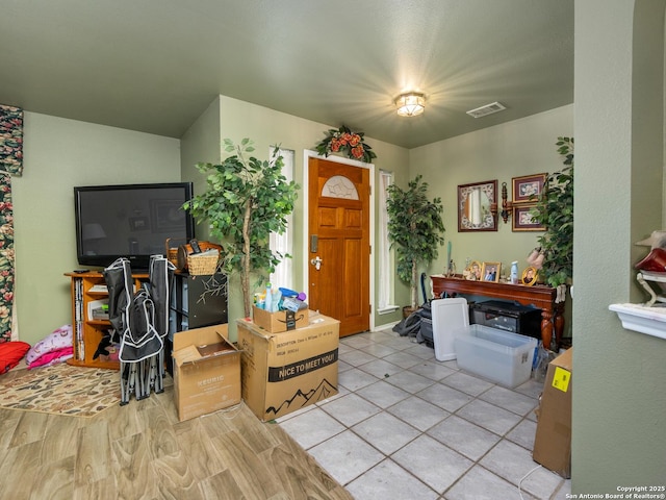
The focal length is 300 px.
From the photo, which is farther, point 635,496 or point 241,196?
point 241,196

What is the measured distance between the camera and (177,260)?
2.55m

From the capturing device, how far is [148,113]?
2969mm

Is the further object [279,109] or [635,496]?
[279,109]

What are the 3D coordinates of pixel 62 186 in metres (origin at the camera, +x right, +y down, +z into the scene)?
(-2.82, -0.66, 3.14)

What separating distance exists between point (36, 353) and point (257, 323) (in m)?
2.31

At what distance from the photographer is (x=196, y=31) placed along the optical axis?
1822 millimetres

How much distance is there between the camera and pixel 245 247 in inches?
96.7

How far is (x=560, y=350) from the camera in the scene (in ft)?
9.07

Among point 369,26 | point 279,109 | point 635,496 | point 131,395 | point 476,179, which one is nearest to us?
point 635,496

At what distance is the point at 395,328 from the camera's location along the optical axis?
375 cm

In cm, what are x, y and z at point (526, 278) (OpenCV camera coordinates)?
(188, 28, 292)

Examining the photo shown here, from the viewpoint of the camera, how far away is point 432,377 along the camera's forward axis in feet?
8.22

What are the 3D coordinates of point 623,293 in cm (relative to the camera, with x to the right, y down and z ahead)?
(102, 15, 105)

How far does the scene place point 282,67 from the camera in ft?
7.23

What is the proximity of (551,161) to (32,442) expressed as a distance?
4.52 m

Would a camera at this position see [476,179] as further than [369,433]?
Yes

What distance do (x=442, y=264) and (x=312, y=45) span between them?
2926 mm

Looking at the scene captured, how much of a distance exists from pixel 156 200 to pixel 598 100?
10.4 feet

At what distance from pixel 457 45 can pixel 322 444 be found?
2.58 m

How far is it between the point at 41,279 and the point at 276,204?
2686 millimetres

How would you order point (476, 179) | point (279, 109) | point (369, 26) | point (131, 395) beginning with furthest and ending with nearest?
point (476, 179)
point (279, 109)
point (131, 395)
point (369, 26)

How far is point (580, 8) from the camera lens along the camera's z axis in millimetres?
1125
